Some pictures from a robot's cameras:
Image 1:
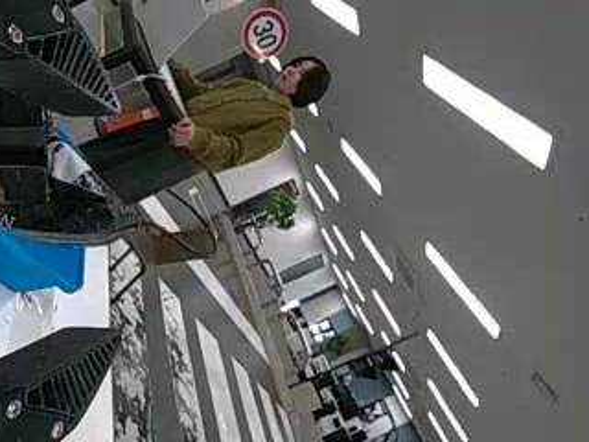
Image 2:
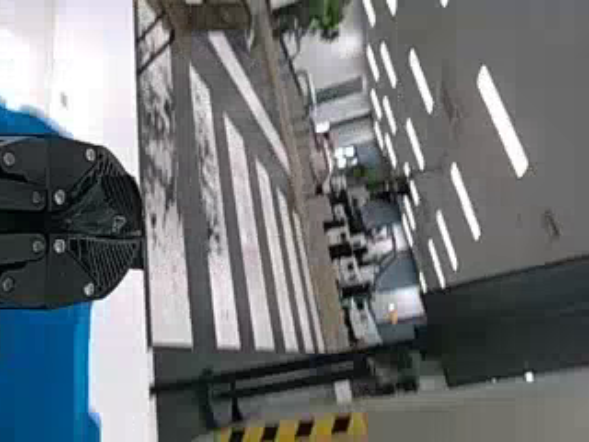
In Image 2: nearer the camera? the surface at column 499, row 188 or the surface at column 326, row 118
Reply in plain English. When the surface at column 499, row 188 and the surface at column 326, row 118 are compared by distance to the camera, the closer is the surface at column 499, row 188.
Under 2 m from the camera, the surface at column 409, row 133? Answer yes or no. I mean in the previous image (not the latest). no
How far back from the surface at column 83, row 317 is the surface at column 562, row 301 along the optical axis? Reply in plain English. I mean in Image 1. The depth of the surface at column 562, row 301 minus the depth of the surface at column 83, row 317 comes out to 2.39 m.
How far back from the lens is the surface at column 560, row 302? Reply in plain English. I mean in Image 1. The distance from the camera to the surface at column 560, row 302 is 3.04 m.
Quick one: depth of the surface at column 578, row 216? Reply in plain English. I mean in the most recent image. The image puts the surface at column 578, row 216 at a depth of 3.45 m.
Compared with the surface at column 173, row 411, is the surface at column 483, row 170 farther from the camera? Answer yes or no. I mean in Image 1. yes
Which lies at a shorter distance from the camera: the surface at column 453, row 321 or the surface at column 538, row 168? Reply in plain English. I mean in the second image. Between the surface at column 453, row 321 and the surface at column 538, row 168, the one that comes first in depth is the surface at column 453, row 321.
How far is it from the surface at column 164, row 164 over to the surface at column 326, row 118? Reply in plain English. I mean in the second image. The 3D distance between the surface at column 164, row 164 and the surface at column 326, row 118 comes to 6.51 m.
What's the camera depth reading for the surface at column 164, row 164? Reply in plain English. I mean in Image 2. The distance between the camera and the surface at column 164, row 164 comes out to 2.35 m.
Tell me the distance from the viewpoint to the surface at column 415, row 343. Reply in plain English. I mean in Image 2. The surface at column 415, row 343 has a depth from the camera of 1.35 m.
